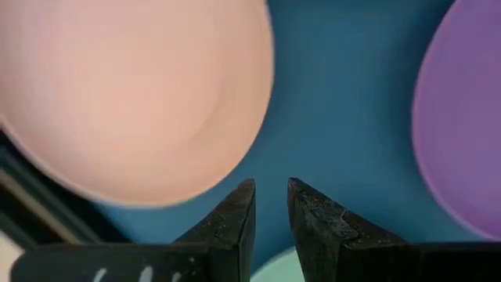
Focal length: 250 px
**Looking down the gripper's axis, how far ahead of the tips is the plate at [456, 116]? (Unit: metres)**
0.06 m.

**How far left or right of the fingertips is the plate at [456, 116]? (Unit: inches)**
Right: 5 in.

